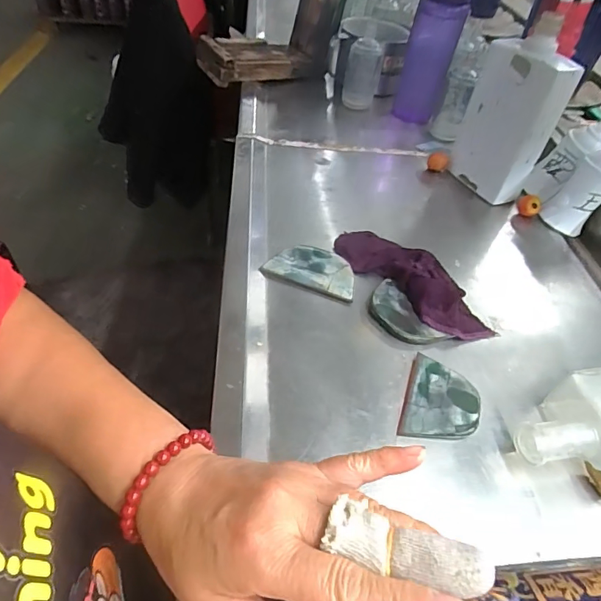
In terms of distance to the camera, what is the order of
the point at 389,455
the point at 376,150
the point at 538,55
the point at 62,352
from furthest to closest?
the point at 376,150, the point at 538,55, the point at 62,352, the point at 389,455

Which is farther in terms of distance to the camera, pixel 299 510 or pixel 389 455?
pixel 389 455

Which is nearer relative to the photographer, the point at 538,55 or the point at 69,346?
the point at 69,346

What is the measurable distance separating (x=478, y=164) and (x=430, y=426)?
0.424 m

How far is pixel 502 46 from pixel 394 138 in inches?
8.28

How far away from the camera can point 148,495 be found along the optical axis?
22.5 centimetres

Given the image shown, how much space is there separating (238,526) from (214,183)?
1.448m

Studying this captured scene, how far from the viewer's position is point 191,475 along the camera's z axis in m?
0.230

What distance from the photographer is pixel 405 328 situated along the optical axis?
43.3cm

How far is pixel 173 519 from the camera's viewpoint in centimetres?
20.9

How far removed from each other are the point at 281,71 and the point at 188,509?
80.9cm

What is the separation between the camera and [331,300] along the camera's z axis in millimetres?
451

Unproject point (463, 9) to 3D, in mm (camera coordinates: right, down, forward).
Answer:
(241, -431, 688)

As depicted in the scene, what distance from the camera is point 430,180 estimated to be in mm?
666

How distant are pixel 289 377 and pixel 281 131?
1.721 ft

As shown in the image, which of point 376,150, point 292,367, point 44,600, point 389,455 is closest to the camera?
point 44,600

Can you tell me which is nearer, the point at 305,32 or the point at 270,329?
the point at 270,329

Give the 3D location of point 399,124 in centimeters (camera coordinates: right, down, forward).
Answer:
(16.7, -29.8, 77.8)

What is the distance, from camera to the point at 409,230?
26.63 inches

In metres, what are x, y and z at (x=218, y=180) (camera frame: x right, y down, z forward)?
(-0.273, -0.397, 1.512)

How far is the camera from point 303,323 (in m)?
0.426

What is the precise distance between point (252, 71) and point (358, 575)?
2.636 feet

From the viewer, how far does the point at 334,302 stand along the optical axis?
0.450m
